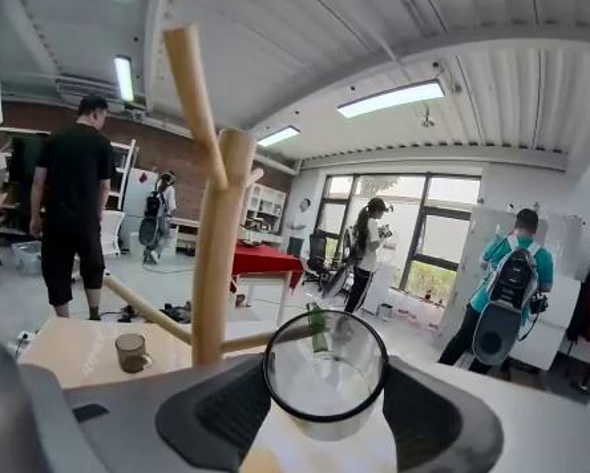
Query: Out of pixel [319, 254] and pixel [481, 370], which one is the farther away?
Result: Pixel [319, 254]
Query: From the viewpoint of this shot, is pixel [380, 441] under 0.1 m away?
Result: No
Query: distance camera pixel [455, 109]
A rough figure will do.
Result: 1.7 m
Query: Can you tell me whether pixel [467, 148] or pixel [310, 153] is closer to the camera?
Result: Pixel [467, 148]
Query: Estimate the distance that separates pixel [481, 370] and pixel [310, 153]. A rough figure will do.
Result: 5.0 m
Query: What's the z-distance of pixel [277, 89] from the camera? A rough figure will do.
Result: 2.6 m
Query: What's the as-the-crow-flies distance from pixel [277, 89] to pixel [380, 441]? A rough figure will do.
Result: 3.4 m
